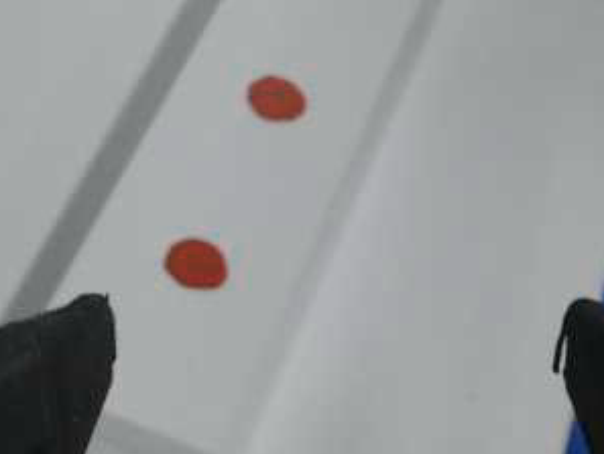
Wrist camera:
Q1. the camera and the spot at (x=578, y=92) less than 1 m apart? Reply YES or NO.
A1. YES.

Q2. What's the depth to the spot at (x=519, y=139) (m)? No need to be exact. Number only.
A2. 0.41

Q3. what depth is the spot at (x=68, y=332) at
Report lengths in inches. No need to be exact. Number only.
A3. 6

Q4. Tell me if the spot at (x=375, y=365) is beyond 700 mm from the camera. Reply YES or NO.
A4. NO.

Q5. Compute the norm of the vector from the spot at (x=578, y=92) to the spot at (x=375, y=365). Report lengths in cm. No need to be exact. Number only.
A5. 13

